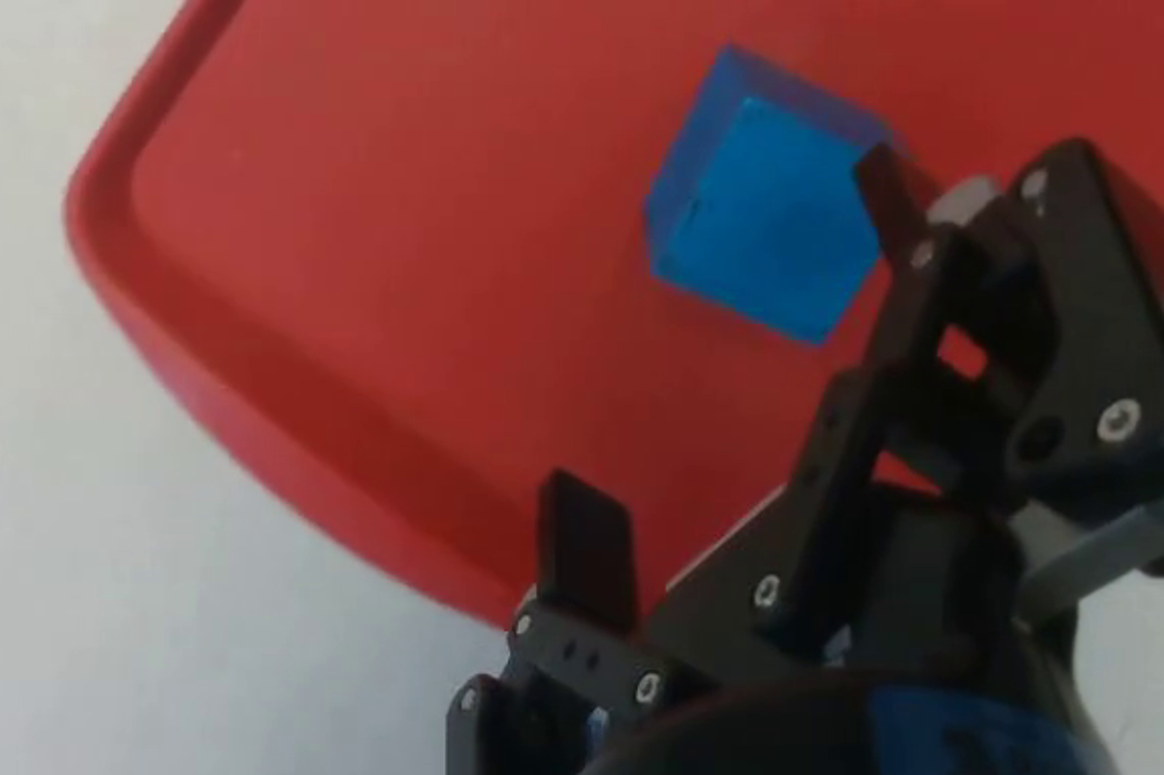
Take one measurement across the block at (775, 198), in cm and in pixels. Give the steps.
Physical size: about 5.7 cm
Edge pixels: (722, 305), (827, 95)
Size in pixels = sqrt((827 - 722)^2 + (305 - 95)^2) = 235 px
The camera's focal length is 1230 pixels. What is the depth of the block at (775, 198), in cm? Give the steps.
Depth = focal length * physical size / size in pixels = 1230 * 5.7 / 235 = 29.8 cm
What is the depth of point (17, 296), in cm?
36.7
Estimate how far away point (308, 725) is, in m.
0.471
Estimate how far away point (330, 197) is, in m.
0.343
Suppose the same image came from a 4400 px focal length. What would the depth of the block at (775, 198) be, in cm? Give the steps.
Depth = focal length * physical size / size in pixels = 4400 * 5.7 / 235 = 106.7 cm
